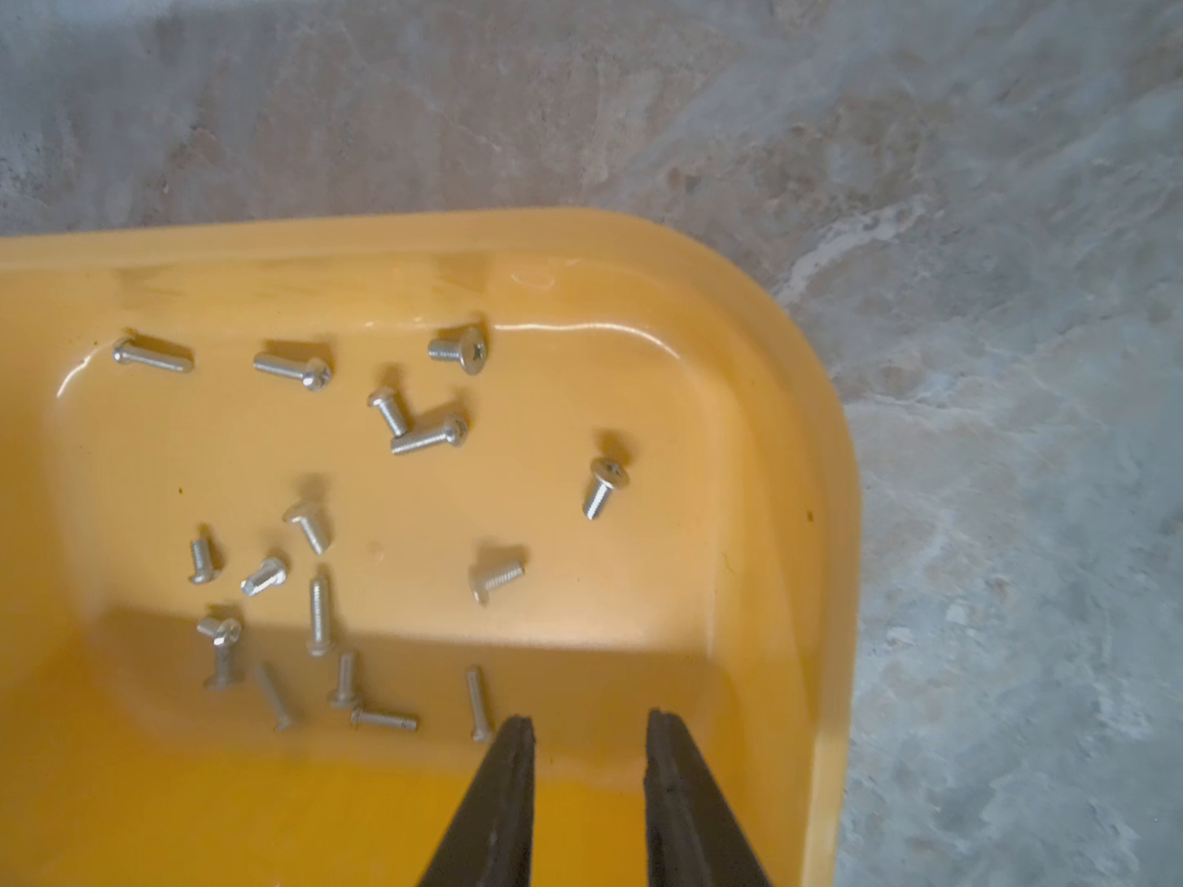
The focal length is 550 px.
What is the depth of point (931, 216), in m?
0.135
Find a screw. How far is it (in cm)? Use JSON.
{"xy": [312, 372], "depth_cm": 15.9}
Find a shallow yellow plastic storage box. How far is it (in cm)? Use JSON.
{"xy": [40, 753], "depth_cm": 17.5}
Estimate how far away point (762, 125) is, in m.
0.137
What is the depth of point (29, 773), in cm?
17.0
